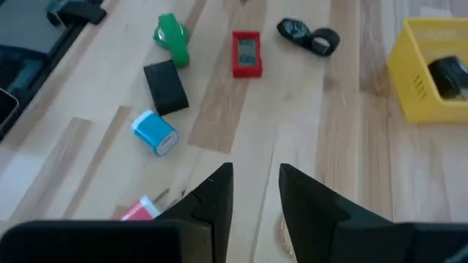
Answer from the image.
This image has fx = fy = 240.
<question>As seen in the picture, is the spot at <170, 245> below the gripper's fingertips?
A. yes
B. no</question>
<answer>A</answer>
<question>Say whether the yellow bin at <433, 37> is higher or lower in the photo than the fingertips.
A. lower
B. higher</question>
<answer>B</answer>
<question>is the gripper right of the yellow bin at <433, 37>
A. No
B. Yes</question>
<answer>A</answer>
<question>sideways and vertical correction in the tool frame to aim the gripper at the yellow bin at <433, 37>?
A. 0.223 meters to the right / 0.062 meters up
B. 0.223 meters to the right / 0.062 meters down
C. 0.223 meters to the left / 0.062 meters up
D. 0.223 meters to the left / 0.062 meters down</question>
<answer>A</answer>
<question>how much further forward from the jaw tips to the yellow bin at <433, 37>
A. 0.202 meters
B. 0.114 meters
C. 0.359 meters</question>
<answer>A</answer>
